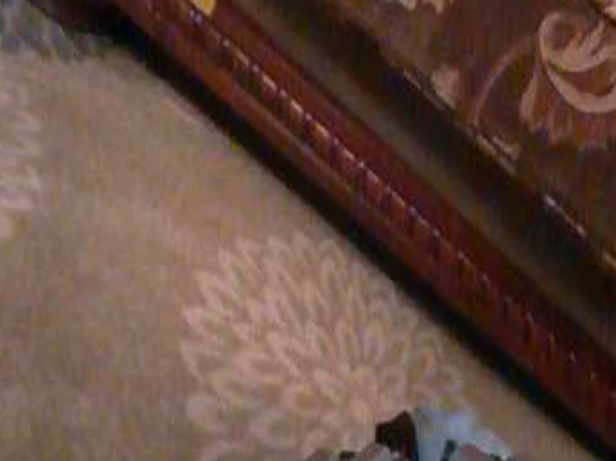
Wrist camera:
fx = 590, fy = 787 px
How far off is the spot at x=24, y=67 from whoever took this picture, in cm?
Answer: 73.0 cm.
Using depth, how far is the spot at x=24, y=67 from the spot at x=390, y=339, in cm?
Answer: 51.7 cm.
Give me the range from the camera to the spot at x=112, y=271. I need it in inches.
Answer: 24.7 in.
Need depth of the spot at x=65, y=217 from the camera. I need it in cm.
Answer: 63.4 cm.
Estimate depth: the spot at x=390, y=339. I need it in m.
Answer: 0.801 m.
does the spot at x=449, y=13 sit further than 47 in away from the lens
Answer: Nope.
